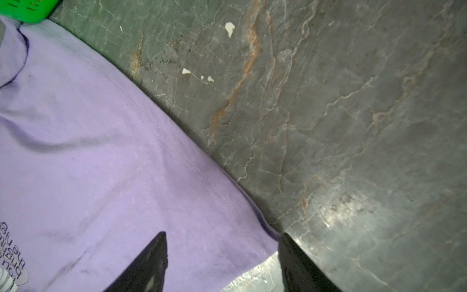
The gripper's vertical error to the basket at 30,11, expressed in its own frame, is 5.1 in up.
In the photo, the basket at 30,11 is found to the left of the gripper.
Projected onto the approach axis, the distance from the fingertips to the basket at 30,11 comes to 6.2 in.
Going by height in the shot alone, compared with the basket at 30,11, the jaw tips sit lower.
